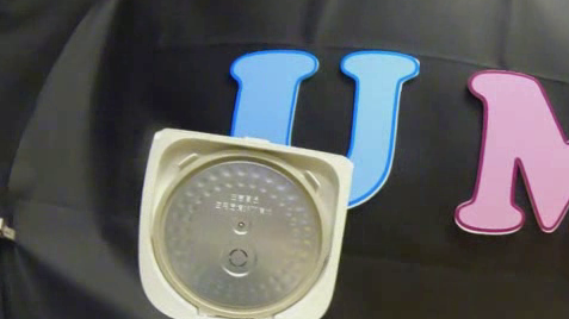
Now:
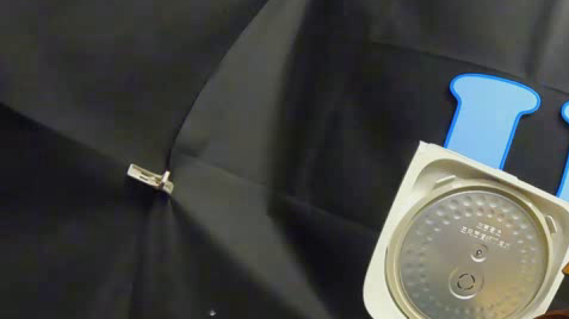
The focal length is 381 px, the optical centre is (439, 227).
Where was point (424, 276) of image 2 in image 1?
[194, 261]
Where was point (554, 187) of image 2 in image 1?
[342, 143]
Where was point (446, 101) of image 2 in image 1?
[229, 86]
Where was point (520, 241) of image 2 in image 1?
[282, 203]
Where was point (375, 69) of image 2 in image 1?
[166, 73]
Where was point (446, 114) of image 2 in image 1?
[230, 98]
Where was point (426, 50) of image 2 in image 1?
[209, 42]
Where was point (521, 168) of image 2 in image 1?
[308, 133]
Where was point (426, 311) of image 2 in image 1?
[210, 296]
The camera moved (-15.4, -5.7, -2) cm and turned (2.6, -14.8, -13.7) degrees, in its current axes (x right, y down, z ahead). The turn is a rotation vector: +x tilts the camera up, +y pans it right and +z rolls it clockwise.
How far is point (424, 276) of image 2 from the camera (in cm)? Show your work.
Same point in image 1: (194, 261)
Lens distortion: too large to triangulate
Estimated depth ≈ 42.8 cm
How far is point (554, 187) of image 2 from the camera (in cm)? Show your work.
Same point in image 1: (342, 143)
Lens distortion: too large to triangulate
Estimated depth ≈ 62.5 cm
